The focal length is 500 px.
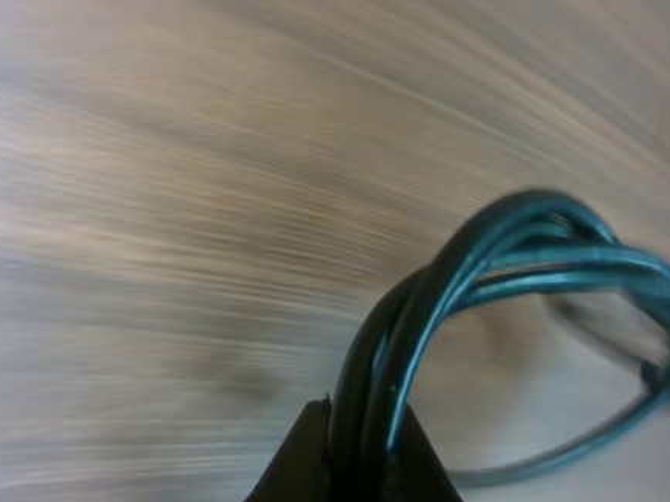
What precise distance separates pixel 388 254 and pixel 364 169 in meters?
0.040

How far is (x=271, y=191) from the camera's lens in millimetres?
200

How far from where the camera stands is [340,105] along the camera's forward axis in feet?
0.705

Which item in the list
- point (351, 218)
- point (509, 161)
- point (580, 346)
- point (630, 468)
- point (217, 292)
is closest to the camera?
point (217, 292)

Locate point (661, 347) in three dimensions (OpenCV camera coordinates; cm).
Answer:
(24.4, 7.2, 35.8)

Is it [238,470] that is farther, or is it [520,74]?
[520,74]

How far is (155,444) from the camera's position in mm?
180

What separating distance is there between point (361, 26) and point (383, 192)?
7.3 centimetres

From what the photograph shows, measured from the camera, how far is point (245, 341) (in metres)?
0.196

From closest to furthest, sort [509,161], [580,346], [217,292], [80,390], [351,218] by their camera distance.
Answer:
[80,390] < [217,292] < [351,218] < [509,161] < [580,346]

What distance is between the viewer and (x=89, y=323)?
6.62 inches

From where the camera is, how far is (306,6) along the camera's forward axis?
20.5 centimetres

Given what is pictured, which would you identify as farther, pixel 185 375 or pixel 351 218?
pixel 351 218

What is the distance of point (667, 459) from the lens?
1.250 ft

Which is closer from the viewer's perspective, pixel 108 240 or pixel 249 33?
pixel 108 240

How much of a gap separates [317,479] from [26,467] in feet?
0.449

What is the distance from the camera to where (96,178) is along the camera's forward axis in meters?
0.168

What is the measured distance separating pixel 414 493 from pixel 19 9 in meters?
0.176

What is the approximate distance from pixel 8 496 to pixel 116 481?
0.031m

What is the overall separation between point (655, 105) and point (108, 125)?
0.365 metres

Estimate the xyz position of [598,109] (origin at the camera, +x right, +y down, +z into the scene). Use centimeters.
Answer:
(17.1, -9.2, 31.4)

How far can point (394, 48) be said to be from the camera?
0.228m

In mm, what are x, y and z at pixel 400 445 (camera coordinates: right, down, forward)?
(10, 29, 74)
